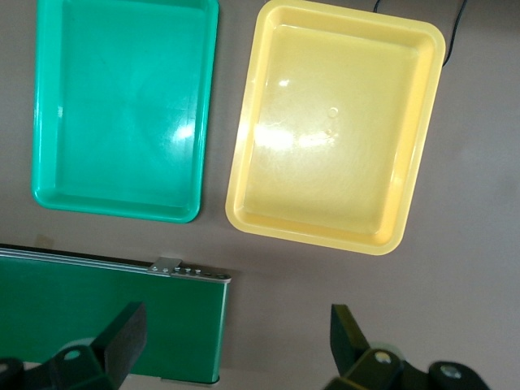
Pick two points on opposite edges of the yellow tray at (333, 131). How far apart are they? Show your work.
Actual size ≈ 26.3 cm
Edges: (242, 110), (424, 143)
Size in pixels = √((424 − 242)² + (143 − 110)²) = 185 px
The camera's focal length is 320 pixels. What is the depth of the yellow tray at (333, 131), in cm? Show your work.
Distance = focal length × actual size ÷ size in pixels = 320 × 26.3 ÷ 185 = 45.5 cm
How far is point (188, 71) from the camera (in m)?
0.47
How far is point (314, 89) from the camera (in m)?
0.47
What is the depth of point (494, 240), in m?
0.49
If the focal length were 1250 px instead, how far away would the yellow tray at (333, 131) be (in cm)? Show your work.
Distance = focal length × actual size ÷ size in pixels = 1250 × 26.3 ÷ 185 = 177.7 cm
